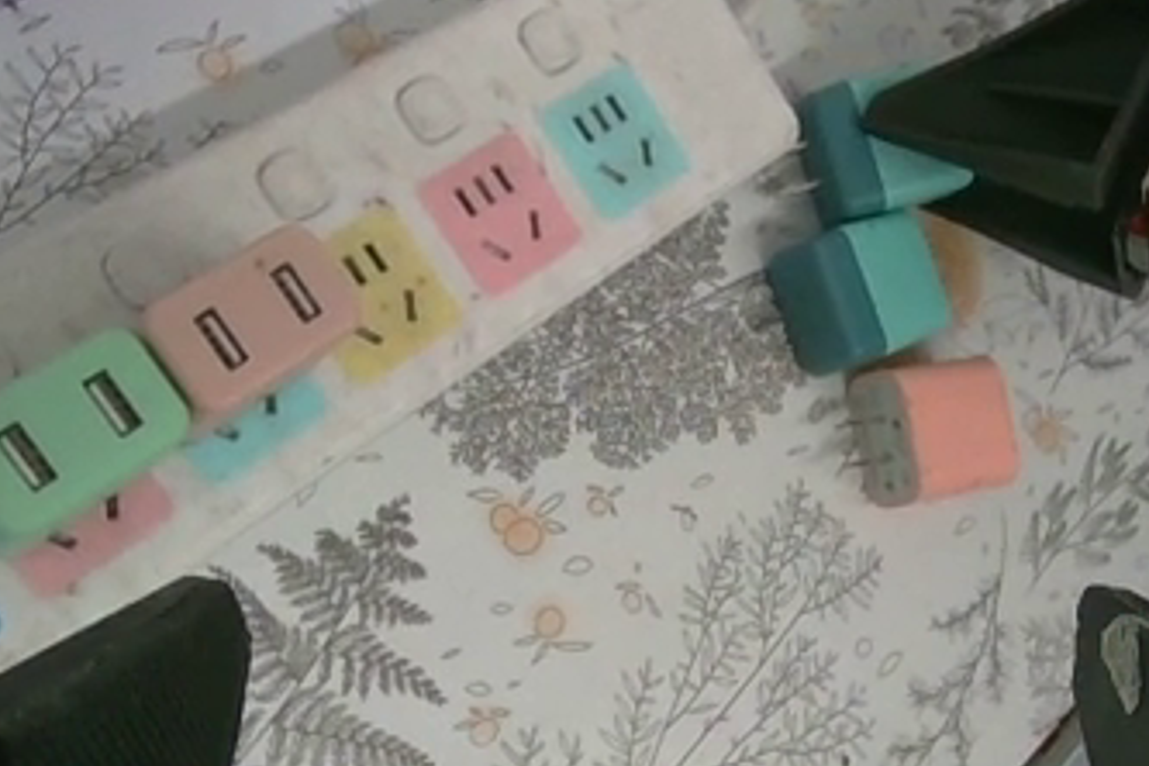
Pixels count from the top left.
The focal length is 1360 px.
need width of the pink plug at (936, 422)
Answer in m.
0.050 m

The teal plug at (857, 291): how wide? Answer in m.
0.050 m

